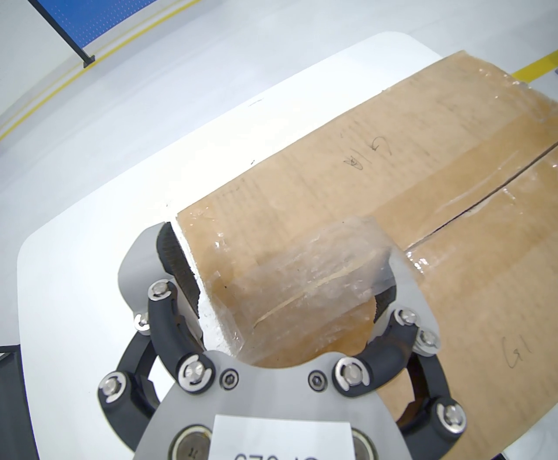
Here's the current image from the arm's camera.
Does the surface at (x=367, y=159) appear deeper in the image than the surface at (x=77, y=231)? no
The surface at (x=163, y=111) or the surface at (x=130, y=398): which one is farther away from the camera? surface at (x=163, y=111)
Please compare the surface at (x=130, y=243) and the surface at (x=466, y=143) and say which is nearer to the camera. surface at (x=466, y=143)
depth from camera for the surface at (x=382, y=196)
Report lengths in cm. 14.5
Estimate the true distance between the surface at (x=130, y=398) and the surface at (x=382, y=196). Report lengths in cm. 16.8
